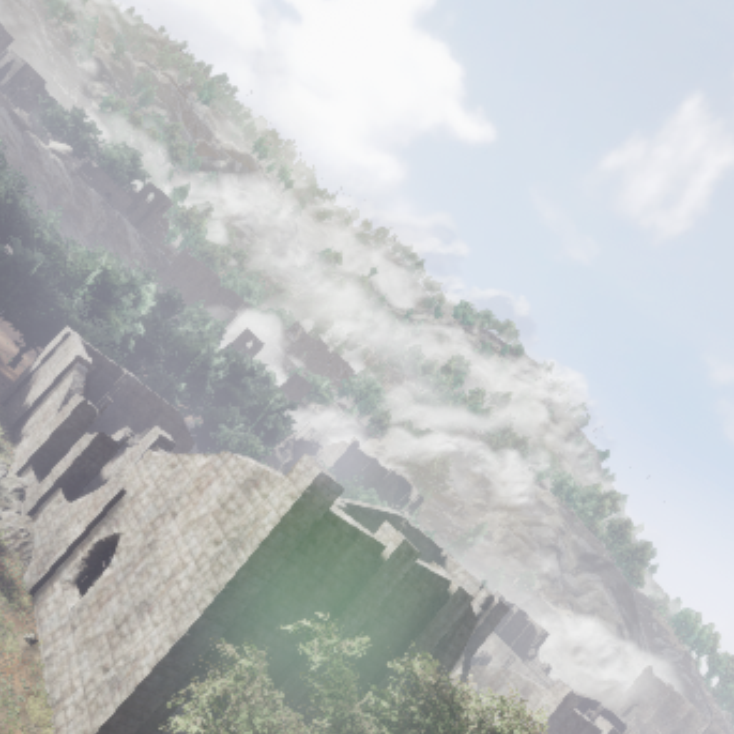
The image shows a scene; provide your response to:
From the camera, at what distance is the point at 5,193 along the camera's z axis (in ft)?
161

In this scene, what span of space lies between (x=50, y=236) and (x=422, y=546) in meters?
37.1

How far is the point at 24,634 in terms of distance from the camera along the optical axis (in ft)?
85.6

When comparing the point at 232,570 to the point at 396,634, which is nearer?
the point at 232,570

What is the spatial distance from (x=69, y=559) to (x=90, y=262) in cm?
3278

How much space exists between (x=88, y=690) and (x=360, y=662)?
32.9 feet

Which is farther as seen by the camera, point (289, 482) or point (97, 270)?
point (97, 270)

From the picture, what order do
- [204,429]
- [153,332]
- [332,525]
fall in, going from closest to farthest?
1. [332,525]
2. [153,332]
3. [204,429]

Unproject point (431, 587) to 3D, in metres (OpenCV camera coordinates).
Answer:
(2.49, 8.79, 27.35)

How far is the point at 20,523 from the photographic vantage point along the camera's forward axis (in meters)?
31.7

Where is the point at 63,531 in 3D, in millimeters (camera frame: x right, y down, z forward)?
(-13524, 7336, 29833)

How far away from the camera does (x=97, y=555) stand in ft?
93.2

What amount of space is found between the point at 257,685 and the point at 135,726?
1295 cm

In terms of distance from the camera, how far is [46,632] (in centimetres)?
2669

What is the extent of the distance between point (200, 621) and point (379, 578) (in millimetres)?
6722

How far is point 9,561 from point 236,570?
546 inches

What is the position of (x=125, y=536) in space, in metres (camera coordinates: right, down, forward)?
(-9.89, 6.91, 27.48)

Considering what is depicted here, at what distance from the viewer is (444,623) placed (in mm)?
27984

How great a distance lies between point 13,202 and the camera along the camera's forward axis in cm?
4977

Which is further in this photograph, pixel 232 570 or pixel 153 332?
pixel 153 332

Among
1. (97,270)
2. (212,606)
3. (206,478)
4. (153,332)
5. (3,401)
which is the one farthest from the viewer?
(153,332)

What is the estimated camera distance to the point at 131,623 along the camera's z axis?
942 inches

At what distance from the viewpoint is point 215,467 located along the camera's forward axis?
2647 centimetres
